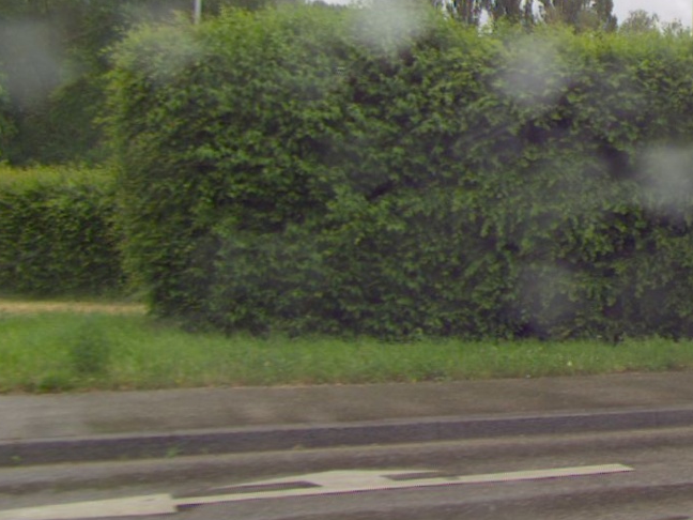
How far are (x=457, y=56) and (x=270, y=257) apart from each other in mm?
3313

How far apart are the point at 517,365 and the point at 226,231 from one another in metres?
4.24

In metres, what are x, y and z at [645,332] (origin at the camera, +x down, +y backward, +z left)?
(0.93, -13.40, -3.89)

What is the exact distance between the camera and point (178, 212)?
13.9 metres

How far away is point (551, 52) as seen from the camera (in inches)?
508

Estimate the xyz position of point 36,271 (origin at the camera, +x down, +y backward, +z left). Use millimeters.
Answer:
(214, -23477, 6222)

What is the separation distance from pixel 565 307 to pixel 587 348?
5.39ft

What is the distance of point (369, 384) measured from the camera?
10504mm

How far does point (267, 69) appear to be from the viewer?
512 inches

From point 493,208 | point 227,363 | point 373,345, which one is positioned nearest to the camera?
point 227,363

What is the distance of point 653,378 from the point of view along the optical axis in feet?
35.7

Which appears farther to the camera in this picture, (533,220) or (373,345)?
(533,220)

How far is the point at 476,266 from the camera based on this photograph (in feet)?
42.6

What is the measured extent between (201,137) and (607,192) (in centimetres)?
511

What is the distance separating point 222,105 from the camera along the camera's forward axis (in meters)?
13.3

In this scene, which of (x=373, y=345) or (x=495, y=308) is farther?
(x=495, y=308)

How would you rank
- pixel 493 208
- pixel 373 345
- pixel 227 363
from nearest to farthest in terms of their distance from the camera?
pixel 227 363 < pixel 373 345 < pixel 493 208

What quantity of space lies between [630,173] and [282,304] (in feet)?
15.5

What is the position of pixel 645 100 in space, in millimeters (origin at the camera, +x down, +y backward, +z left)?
(-1920, -12716, -3700)

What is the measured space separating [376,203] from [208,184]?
224 cm

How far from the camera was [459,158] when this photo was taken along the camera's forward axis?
12.8m

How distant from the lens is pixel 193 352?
10.9 m

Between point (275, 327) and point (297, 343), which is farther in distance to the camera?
point (275, 327)
